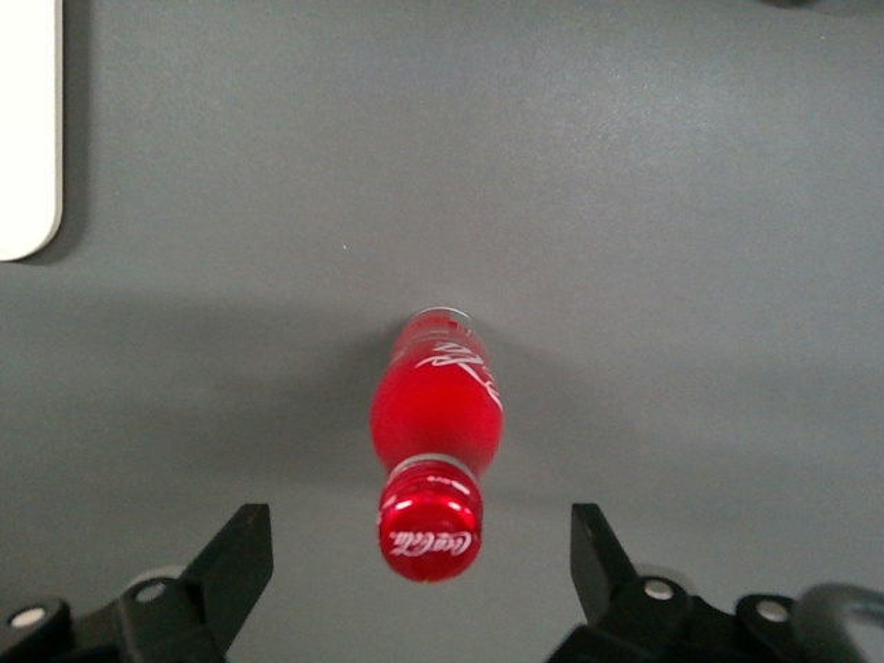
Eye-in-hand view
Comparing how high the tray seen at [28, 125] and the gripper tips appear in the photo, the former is higher.
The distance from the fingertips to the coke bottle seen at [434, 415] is 3 centimeters.
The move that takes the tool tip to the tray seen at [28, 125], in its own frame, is 21 centimeters left, 15 centimeters up and 14 centimeters forward.
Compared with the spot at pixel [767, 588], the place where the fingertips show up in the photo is higher.
